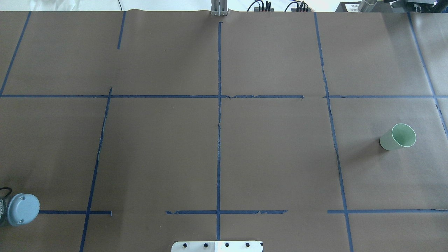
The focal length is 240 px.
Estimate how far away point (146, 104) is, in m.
0.886
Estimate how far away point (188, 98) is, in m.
0.893
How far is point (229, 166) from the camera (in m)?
0.807
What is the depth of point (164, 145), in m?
0.831
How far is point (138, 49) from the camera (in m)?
0.971
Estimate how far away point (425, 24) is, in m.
1.026
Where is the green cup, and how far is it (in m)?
(401, 134), 0.806 m
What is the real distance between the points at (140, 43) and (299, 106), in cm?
66.8
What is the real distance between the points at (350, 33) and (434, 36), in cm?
35.0
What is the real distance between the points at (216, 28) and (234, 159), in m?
0.554
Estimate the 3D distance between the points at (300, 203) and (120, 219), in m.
0.557
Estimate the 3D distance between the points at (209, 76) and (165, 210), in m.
0.499
